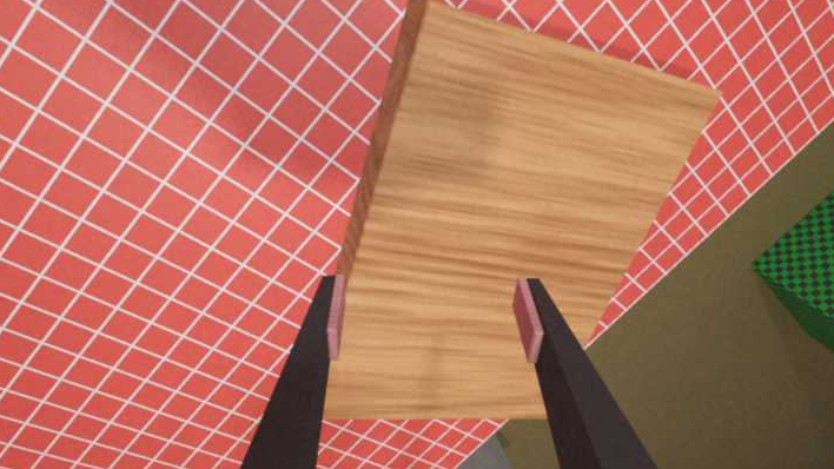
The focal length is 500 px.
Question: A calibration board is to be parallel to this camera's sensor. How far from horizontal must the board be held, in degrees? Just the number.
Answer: 35

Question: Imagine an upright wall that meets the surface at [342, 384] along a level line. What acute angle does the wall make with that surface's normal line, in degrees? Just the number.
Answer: 0

